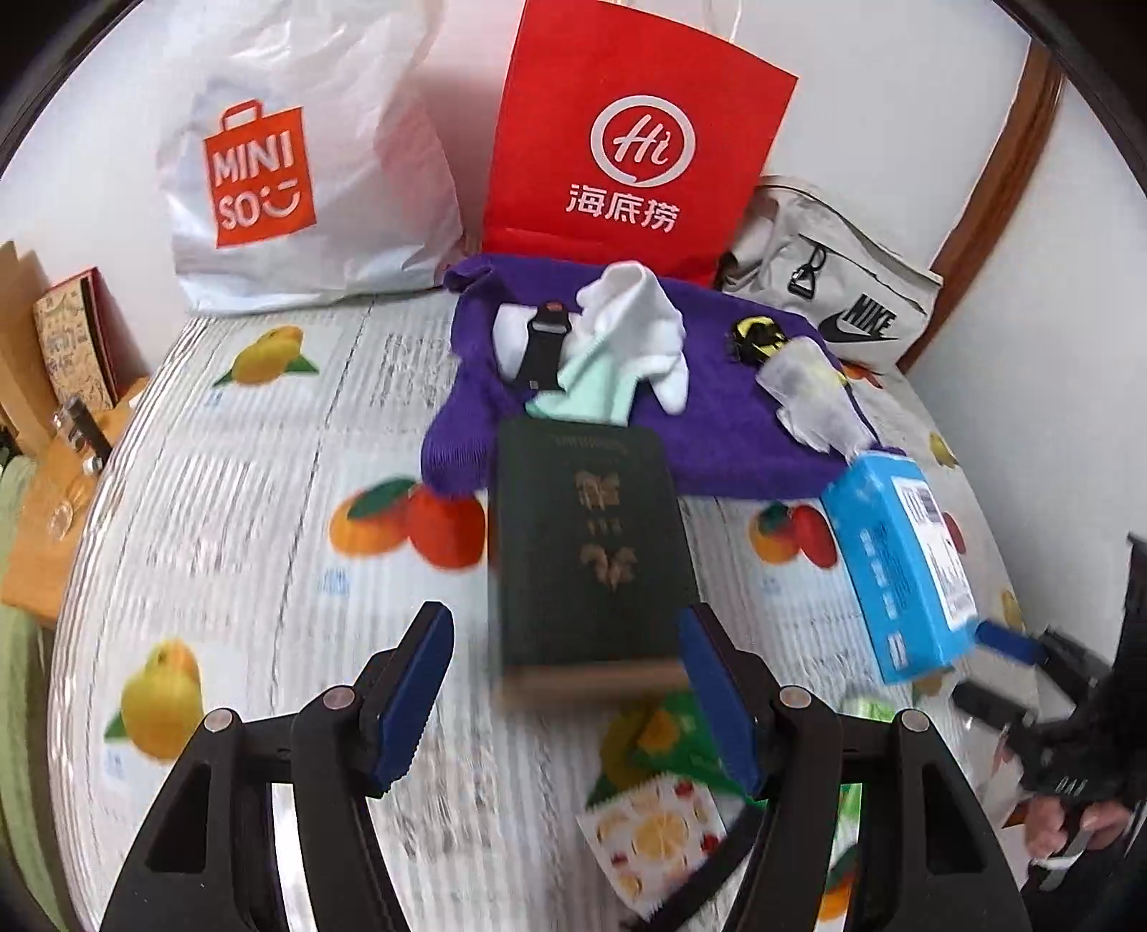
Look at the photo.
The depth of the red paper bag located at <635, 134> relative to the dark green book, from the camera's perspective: farther.
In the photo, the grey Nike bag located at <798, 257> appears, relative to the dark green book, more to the right.
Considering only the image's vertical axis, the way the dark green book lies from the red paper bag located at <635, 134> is down.
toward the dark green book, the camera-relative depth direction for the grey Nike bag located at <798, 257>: closer
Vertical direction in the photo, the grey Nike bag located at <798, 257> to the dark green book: down.
